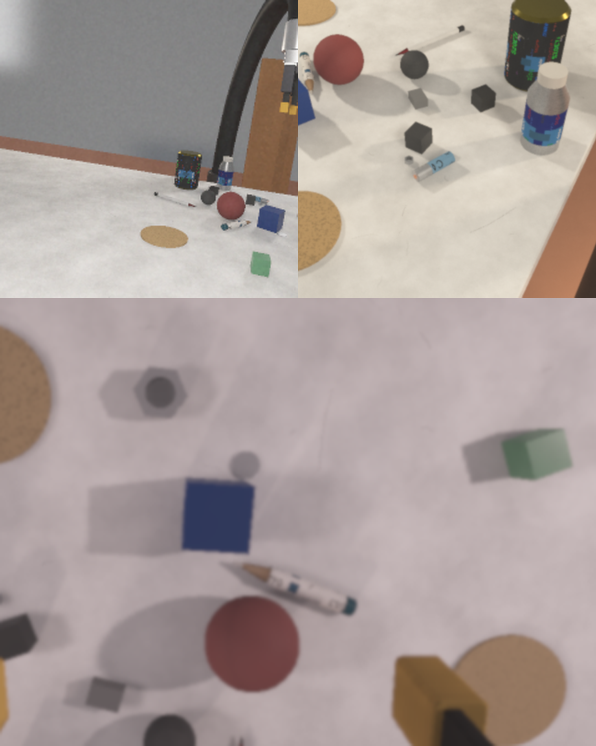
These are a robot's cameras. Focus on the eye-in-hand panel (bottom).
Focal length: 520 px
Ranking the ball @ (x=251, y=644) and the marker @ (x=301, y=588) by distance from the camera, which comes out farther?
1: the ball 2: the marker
2: the marker
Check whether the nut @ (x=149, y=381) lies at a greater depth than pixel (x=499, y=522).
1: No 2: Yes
1: No
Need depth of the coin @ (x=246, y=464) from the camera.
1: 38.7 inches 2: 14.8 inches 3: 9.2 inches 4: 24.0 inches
2: 14.8 inches
